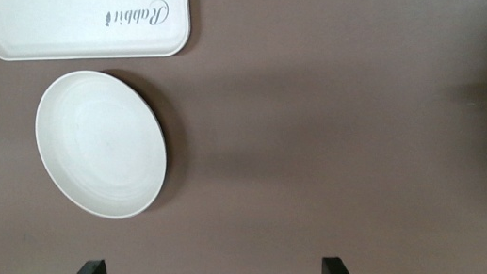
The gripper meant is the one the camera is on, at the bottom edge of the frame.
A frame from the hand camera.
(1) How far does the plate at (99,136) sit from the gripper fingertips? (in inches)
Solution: I estimate 14.6 inches.
